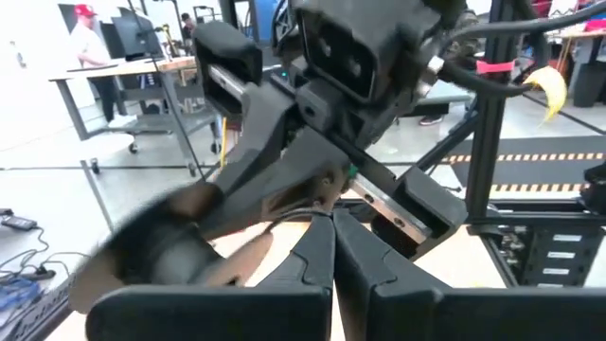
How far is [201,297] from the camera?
34 mm

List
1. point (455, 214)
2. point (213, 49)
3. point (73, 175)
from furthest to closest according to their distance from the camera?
point (73, 175) → point (213, 49) → point (455, 214)

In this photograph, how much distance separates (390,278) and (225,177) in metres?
0.107

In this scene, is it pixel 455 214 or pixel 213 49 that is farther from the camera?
pixel 213 49

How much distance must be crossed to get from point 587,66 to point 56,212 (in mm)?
5524

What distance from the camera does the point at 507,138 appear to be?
286.8cm

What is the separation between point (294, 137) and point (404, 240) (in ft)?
0.268

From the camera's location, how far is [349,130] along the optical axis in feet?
0.542

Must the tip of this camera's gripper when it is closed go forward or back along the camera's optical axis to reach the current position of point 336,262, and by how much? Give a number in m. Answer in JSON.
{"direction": "back", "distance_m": 0.025}

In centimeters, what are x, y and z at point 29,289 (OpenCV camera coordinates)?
(-157.3, 66.1, 173.5)

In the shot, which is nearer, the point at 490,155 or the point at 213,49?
the point at 213,49

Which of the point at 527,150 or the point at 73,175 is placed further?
the point at 73,175

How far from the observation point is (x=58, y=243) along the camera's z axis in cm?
212.8

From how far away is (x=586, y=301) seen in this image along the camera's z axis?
3.5cm

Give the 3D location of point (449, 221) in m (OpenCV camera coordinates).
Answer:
(0.065, 0.022, 0.139)

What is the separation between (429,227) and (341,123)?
2.71 inches

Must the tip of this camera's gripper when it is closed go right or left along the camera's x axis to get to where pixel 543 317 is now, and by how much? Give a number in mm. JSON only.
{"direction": "right", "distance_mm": 18}

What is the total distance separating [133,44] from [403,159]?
129.23 inches

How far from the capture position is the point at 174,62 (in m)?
2.696

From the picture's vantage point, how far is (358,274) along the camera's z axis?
69mm

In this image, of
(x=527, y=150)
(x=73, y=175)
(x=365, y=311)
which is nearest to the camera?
(x=365, y=311)

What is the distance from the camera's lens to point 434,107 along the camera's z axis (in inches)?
40.13

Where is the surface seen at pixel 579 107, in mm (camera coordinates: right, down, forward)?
(3177, -767, 3529)

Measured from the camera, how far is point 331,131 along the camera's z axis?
163mm

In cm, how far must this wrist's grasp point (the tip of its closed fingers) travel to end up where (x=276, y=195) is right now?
4.5

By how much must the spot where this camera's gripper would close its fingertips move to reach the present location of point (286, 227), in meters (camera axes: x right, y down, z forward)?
(-0.055, 0.107, 0.605)

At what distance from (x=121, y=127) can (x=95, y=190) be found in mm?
1603
